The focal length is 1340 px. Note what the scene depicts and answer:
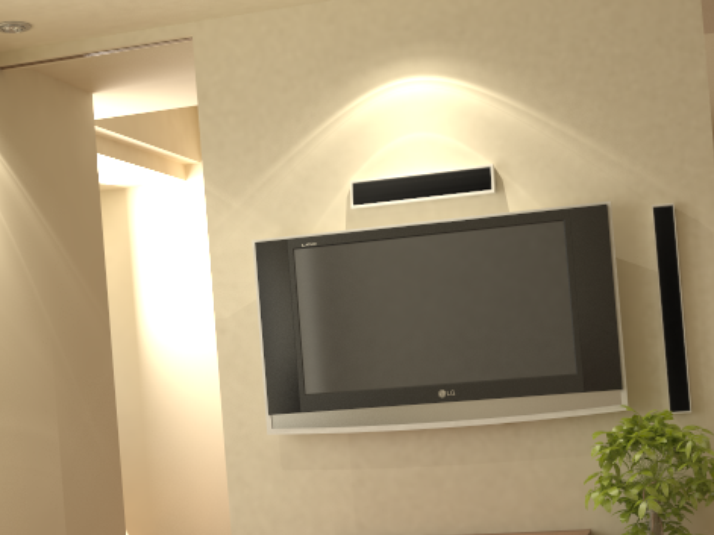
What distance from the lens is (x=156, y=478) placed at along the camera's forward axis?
8877 millimetres

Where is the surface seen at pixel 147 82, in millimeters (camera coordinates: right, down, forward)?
(-1000, -880, 6469)

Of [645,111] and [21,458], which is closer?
[645,111]

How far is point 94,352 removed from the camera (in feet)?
20.8

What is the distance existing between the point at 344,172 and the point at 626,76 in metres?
1.12

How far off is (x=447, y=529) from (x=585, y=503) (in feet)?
2.13

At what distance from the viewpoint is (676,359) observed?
4.88 m

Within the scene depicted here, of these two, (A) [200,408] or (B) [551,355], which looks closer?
(B) [551,355]

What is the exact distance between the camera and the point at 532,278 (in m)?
4.95

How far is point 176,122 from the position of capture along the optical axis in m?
8.58

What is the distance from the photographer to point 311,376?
5.14 m

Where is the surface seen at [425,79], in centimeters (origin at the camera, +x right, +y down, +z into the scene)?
(26, -72, 521)

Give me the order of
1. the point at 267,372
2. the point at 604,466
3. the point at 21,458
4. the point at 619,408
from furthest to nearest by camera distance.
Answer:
the point at 21,458, the point at 267,372, the point at 619,408, the point at 604,466

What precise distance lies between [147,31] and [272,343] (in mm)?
1397

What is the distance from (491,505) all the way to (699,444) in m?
0.89

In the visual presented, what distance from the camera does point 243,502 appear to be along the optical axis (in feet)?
17.4

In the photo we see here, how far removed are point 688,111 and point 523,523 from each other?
5.37ft

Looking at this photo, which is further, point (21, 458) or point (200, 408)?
point (200, 408)

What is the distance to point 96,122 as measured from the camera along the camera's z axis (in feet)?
24.4

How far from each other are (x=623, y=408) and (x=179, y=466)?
181 inches

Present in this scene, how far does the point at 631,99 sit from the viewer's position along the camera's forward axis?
5007 millimetres

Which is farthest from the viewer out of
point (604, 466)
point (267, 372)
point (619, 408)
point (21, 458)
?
point (21, 458)

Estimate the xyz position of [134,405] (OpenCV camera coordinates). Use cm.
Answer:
(-149, 92, 895)
